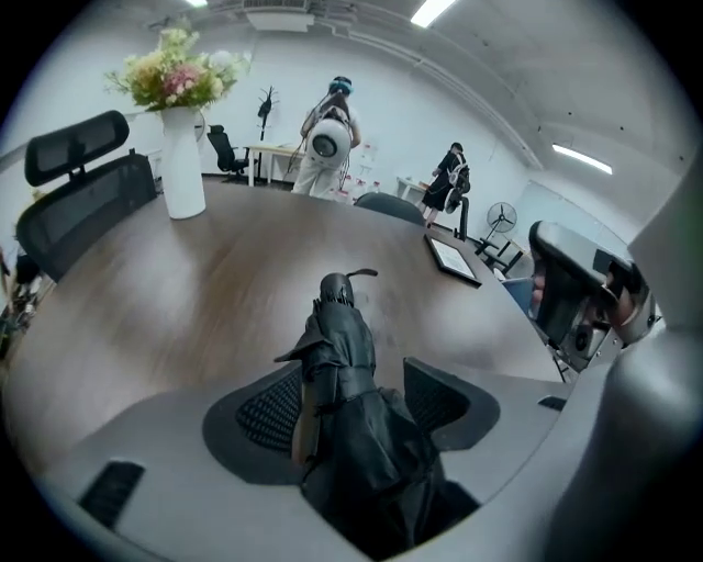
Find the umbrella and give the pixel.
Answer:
(343, 361)

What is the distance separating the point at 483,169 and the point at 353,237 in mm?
4325

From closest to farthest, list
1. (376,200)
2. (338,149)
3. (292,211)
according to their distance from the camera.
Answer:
1. (292,211)
2. (376,200)
3. (338,149)

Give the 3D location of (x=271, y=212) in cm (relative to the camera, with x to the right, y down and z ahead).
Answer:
(-20.2, -17.0, 37.6)

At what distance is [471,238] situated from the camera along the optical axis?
381.8 centimetres

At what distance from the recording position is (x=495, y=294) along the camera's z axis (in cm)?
41.0

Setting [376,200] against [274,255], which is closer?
[274,255]

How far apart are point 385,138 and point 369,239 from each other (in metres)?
3.015

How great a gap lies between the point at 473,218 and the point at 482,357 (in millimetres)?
4562

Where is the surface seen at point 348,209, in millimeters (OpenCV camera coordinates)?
(-13, -238, 530)

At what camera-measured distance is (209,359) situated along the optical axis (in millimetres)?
127

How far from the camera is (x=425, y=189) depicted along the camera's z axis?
2.557 meters

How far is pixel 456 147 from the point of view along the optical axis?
67.61 inches

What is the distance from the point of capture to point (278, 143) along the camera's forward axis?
6.992 ft

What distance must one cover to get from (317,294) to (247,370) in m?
0.130

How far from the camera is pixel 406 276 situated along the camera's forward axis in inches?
13.07

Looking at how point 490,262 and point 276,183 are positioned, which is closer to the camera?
point 490,262

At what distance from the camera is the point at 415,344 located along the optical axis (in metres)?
0.216
